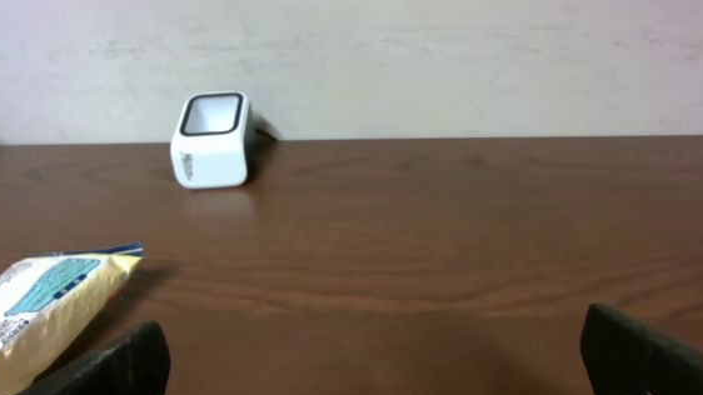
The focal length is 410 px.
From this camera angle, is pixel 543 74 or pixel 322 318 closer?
pixel 322 318

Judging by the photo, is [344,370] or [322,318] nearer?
[344,370]

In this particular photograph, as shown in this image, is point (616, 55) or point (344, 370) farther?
point (616, 55)

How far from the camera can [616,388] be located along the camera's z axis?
3.08 inches

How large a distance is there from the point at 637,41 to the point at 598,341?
55.8 centimetres

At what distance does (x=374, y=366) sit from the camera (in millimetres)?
275

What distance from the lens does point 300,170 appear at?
0.53m

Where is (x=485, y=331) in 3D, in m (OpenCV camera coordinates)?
(0.099, 0.099, 0.293)

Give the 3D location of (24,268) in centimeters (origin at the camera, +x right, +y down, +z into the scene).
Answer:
(-25.6, 5.5, 32.3)

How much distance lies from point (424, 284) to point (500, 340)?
0.08m

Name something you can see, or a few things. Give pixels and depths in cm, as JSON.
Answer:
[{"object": "pale wall", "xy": [470, 43], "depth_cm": 51.7}]

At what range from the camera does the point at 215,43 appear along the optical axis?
55.7 cm

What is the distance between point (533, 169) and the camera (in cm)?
49.7

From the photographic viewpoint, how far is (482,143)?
570mm

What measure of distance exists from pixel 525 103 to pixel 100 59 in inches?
23.63

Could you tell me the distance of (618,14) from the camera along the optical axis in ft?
1.57

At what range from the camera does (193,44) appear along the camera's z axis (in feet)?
1.84

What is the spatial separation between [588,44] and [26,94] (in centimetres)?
80.4
